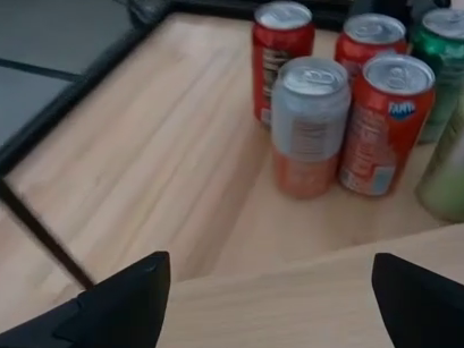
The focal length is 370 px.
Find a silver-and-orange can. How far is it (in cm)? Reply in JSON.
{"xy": [308, 128], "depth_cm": 29.9}
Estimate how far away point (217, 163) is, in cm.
41.4
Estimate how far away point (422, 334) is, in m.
0.083
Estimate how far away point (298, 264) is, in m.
0.284
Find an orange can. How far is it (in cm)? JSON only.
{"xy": [384, 111], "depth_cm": 28.6}
